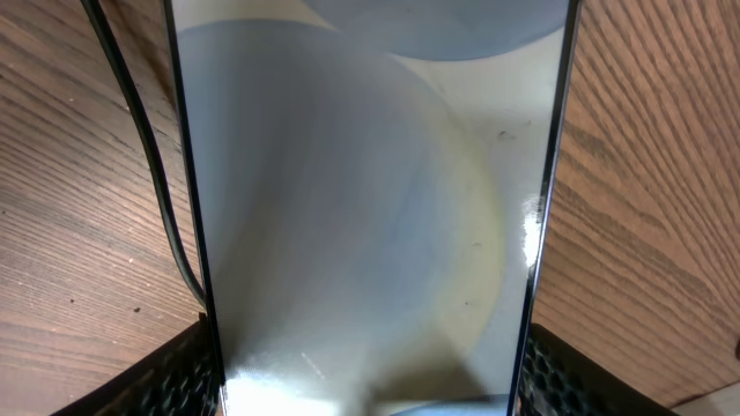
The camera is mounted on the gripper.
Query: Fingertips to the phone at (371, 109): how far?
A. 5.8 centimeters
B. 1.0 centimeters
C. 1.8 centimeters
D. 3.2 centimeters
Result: A.
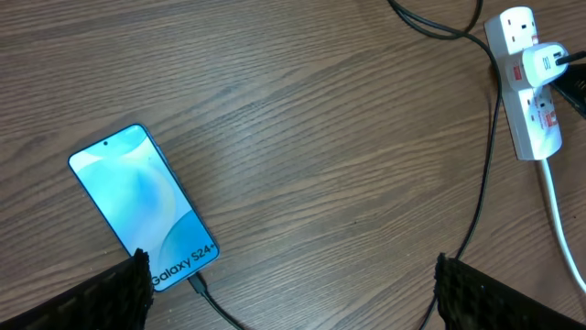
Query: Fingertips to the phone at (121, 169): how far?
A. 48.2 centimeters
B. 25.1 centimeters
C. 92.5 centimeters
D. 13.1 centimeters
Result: B.
